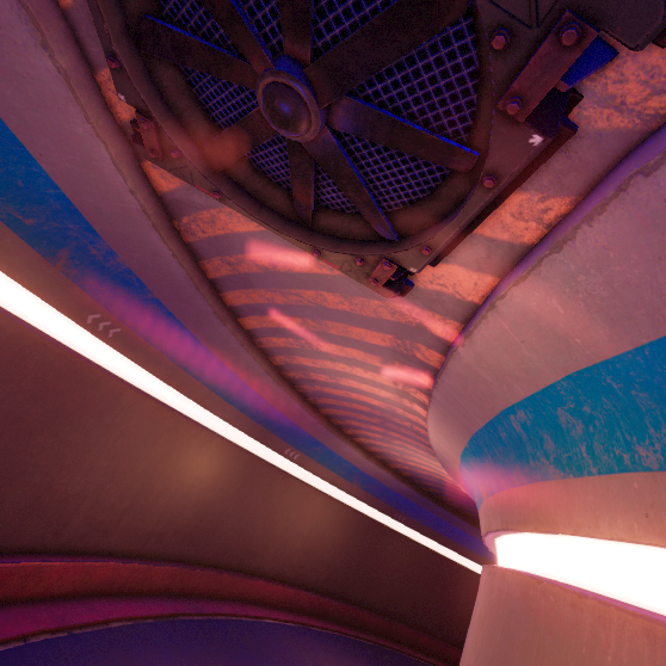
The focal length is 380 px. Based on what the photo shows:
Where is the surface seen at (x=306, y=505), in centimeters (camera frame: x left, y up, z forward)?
(189, -1261, 2841)

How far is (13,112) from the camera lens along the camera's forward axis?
23.2ft

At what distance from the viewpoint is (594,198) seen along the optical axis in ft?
13.7

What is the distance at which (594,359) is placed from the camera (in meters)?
5.25

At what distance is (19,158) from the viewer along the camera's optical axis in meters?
7.96

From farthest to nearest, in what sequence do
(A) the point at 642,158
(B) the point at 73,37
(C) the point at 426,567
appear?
(C) the point at 426,567 → (B) the point at 73,37 → (A) the point at 642,158

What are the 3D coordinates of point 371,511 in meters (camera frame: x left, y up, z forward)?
(-3.45, -15.46, 33.38)

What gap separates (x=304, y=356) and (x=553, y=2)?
48.3ft

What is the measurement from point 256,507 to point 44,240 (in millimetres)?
20329

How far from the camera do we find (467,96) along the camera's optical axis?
13.7 ft

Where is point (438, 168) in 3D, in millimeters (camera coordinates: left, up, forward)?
(-1470, 2273, 5166)

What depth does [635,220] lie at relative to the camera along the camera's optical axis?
3786 mm

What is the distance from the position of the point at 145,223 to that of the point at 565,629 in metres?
11.9

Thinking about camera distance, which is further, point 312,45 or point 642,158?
point 312,45

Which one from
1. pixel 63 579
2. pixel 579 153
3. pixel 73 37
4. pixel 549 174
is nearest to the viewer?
pixel 579 153

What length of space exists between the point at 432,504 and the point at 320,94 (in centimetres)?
3481

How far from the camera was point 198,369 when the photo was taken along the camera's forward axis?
1758 centimetres

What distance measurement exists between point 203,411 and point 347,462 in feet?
42.5

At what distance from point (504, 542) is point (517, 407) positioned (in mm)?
6474

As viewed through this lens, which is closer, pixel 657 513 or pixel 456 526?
pixel 657 513

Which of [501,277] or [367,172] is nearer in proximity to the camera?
[367,172]

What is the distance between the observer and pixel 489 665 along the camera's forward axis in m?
8.24

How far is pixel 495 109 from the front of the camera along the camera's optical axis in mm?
3523
